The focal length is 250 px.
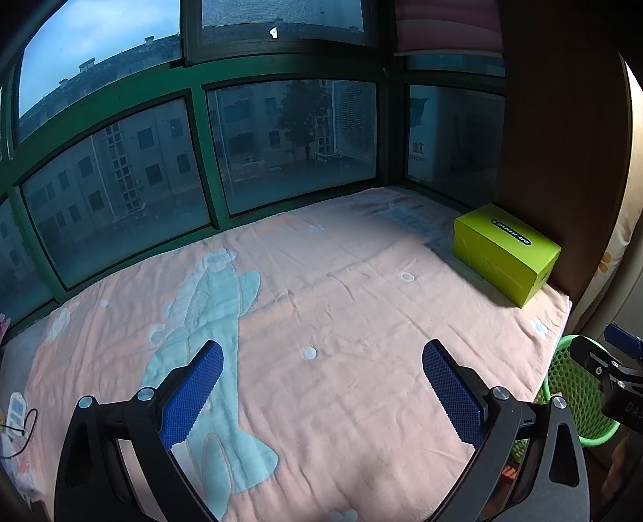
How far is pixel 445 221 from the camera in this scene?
61.0 cm

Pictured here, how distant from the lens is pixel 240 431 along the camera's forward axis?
24.0cm

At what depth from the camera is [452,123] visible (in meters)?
0.595

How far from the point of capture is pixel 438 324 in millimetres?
347

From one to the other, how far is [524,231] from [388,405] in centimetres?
41.8

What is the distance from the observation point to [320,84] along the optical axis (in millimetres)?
583

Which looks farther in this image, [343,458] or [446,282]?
[446,282]

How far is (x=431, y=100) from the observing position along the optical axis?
0.608 m

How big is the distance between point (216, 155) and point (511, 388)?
0.781 meters

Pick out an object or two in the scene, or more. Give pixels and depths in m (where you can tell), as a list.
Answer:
- brown panel [563, 141]
- lime-green box [504, 253]: 0.344 m
- green-framed window [201, 133]
- green basket [579, 398]
- pink blanket [342, 313]: 0.386 m

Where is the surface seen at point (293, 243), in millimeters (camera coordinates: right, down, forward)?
(-61, -66, 559)

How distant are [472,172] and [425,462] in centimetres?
77.1

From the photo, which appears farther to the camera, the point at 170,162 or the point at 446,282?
the point at 170,162

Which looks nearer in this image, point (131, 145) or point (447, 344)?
point (447, 344)

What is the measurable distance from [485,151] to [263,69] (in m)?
0.659

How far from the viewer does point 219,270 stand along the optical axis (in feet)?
1.656

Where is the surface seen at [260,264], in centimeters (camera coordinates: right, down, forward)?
(-12.7, -1.8, 50.8)

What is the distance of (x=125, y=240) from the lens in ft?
1.757
